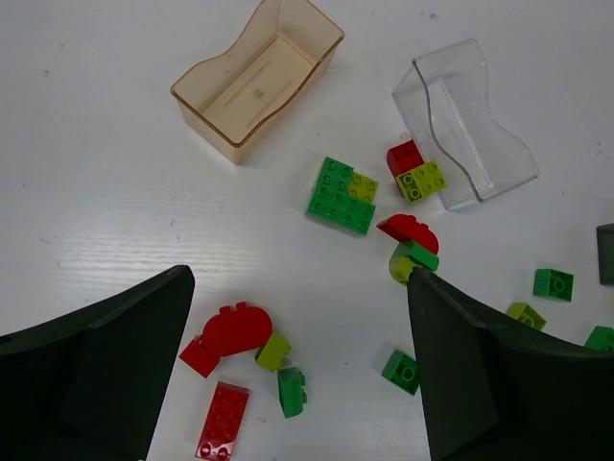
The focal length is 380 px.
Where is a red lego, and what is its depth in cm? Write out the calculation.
Location: (221, 431)
Opposite edges: (206, 418), (239, 428)
Size in pixels = √((239 - 206)² + (428 - 418)²) = 34 px
Physical size ≈ 3.1 cm
Depth = focal length · physical size / size in pixels = 380 · 3.1 / 34 = 34.6 cm
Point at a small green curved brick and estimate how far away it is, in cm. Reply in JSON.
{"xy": [535, 319], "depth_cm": 41.3}
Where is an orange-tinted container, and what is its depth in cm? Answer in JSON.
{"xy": [233, 96], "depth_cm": 40.2}
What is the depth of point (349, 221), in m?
0.365
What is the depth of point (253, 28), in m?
0.377
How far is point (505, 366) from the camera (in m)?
0.069
